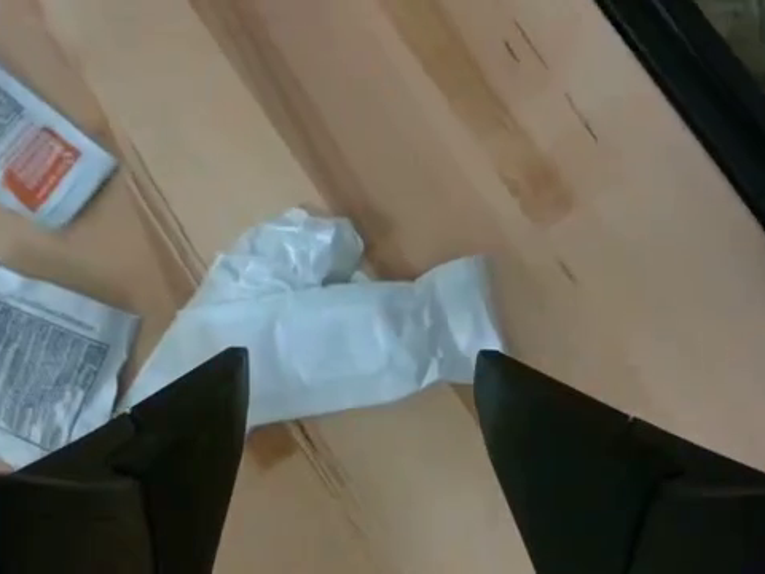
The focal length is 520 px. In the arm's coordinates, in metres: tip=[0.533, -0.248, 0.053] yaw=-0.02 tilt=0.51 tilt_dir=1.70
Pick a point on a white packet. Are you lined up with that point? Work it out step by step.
White packet: pixel (337, 338)
Going straight down, the gripper lands at: (372, 380)
Error right in the picture ≈ -0.009 m
Error up in the picture ≈ 0.011 m
Picture right, in the arm's axes = (cos(yaw), sin(yaw)) = (cos(-0.02), sin(-0.02)) = (1.000, -0.020)
Picture up, in the arm's axes = (-sin(yaw), cos(yaw)) = (0.020, 1.000)
Move = error right × picture right + error up × picture up = -0.009 × (1.000, -0.020) + 0.011 × (0.020, 1.000) = (-0.009, 0.011) m
New position = tip + move = (0.533, -0.248) + (-0.009, 0.011) = (0.524, -0.237) m
Distance to move = √((-0.009)² + 0.011²) = 0.014 m
Lined up (within 0.02 m)? 0.014 < 0.02, so yes
